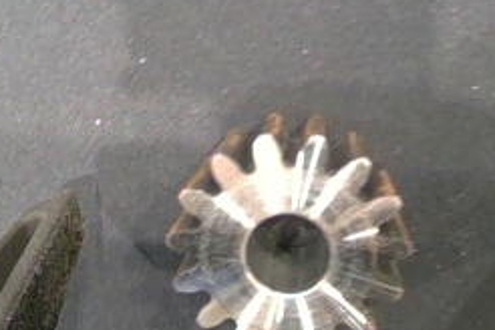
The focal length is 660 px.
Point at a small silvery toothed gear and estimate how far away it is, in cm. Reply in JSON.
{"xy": [292, 240], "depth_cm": 11.5}
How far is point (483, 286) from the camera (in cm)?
14.0
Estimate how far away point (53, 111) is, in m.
0.13
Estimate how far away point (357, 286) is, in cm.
11.2
